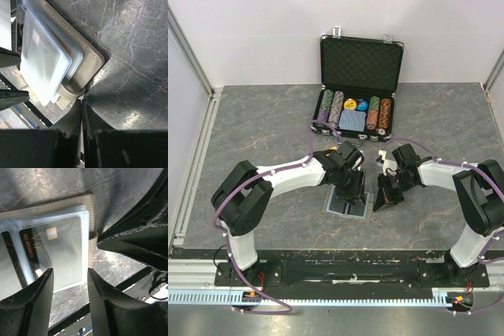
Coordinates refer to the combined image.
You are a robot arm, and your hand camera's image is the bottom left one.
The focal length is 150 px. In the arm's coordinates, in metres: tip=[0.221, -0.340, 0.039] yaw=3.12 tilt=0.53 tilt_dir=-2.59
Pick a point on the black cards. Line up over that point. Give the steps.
Black cards: at (42, 250)
Where the gripper would land: (64, 262)
Offset right in the picture ≈ -0.021 m
Offset up in the picture ≈ 0.022 m
Picture right, in the arm's axes = (cos(yaw), sin(yaw)) = (cos(3.12), sin(3.12)) = (-1.000, 0.022)
Picture up, in the arm's axes = (-sin(yaw), cos(yaw)) = (-0.022, -1.000)
Move = offset right * picture right + offset up * picture up = -0.021 * (-1.000, 0.022) + 0.022 * (-0.022, -1.000) = (0.021, -0.022) m
New position = tip + move = (0.221, -0.340) + (0.021, -0.022) = (0.242, -0.362) m
Distance to move = sqrt(0.021^2 + (-0.022)^2) = 0.030 m
Already lined up (within 0.02 m)? 0.030 >= 0.02, so no
